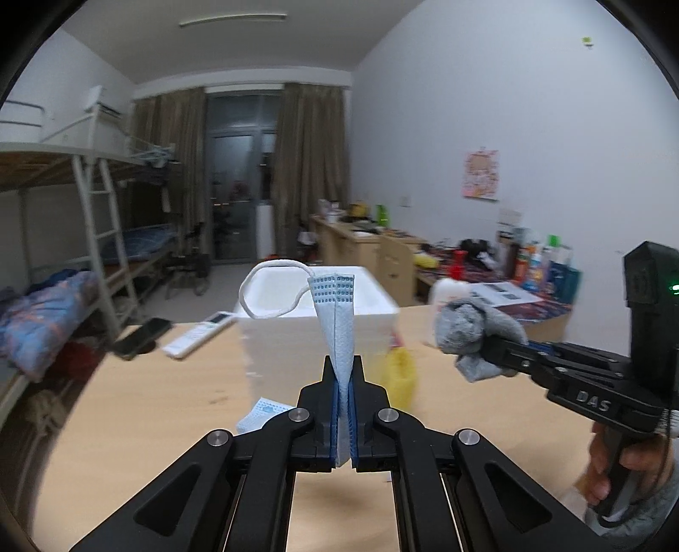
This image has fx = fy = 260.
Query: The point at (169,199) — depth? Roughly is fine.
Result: around 8 ft
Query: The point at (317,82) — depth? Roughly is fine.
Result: around 9 ft
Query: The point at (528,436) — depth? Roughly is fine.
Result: around 1 ft
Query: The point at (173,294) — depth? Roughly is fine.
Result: around 8 ft
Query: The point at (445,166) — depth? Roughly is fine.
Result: around 5 ft
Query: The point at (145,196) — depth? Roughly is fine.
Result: around 9 ft
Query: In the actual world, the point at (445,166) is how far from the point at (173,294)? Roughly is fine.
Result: around 10 ft
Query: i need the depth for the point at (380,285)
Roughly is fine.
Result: around 4 ft
